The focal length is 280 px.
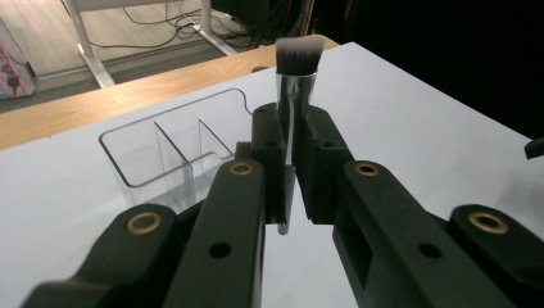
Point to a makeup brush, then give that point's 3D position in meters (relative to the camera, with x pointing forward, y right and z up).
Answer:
[295, 77], at (0.092, 0.008, 0.025)

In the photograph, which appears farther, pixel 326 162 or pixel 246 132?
pixel 246 132

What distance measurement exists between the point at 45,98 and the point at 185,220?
162.8 cm

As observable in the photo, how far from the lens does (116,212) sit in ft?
0.89

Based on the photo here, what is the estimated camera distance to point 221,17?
7.561ft

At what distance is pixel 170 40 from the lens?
189.2 centimetres

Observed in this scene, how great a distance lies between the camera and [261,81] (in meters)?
0.47

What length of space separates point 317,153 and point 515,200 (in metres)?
0.42

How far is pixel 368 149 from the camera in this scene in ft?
1.28

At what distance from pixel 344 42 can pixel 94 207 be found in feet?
5.13

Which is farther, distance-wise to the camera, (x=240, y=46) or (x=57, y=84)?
(x=240, y=46)

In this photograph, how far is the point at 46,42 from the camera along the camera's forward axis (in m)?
1.63

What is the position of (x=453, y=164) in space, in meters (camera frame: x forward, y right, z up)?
(0.393, 0.261, -0.016)

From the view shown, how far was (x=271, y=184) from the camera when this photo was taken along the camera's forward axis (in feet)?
0.29

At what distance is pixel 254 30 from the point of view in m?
2.03

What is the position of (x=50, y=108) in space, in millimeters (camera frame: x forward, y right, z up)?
(383, -306, 63)

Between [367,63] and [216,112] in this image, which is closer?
[216,112]

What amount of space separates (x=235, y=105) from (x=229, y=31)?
208.5 centimetres
